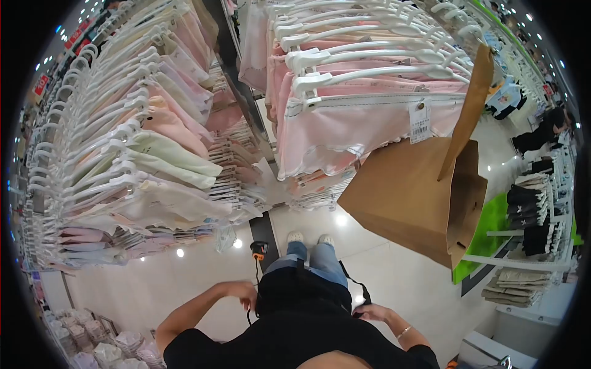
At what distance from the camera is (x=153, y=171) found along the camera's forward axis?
0.540ft

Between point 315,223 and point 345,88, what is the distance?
1.16 metres

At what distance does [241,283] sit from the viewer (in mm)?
375

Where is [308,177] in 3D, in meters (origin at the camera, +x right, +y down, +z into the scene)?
(0.023, -0.034, 0.457)

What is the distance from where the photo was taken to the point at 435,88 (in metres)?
0.17

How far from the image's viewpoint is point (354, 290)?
0.59 metres

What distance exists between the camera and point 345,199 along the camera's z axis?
354 millimetres

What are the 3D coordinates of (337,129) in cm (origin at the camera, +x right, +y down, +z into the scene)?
(4.2, -6.5, 19.1)

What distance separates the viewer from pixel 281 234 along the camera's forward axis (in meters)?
1.25

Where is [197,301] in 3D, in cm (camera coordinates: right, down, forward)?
(-21.7, 23.9, 31.3)

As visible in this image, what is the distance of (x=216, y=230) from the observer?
3.997 feet

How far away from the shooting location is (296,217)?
4.137 ft

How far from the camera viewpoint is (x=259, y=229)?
121.2 centimetres

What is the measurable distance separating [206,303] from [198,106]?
402 mm
